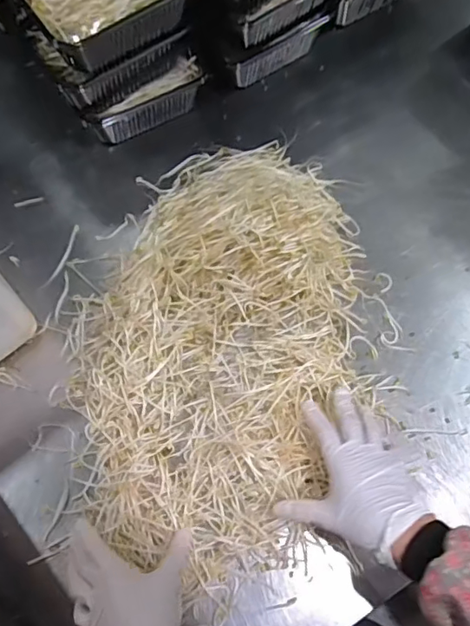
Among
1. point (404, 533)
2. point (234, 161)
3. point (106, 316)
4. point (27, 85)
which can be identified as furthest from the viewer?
point (27, 85)

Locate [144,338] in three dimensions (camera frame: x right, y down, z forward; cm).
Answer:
(-10.5, 3.1, 62.3)

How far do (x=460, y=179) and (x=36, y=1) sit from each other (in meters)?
0.54

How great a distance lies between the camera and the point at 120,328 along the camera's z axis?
2.059 feet

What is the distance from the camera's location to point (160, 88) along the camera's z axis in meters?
0.73

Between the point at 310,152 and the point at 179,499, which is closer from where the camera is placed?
the point at 179,499

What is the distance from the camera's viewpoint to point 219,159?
747mm

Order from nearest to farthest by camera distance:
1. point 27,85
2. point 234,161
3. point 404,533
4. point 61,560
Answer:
point 404,533 → point 61,560 → point 234,161 → point 27,85

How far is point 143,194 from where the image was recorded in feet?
2.40

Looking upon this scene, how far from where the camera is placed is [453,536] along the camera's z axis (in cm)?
40.4

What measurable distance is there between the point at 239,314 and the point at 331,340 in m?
0.12

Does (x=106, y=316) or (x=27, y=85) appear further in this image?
(x=27, y=85)

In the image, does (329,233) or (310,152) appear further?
(310,152)

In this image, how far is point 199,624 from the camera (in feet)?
1.70

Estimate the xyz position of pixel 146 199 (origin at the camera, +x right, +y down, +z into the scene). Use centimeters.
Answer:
(-11.5, -14.4, 72.7)

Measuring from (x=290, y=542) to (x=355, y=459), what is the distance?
13.0cm

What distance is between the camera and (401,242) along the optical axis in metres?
0.70

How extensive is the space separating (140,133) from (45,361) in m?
0.34

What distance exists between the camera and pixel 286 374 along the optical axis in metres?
0.62

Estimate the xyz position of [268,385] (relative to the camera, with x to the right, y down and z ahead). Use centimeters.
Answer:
(3.9, 8.5, 61.3)

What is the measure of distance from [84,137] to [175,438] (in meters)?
0.44

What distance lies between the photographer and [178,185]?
73.7cm

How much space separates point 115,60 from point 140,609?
57.8cm
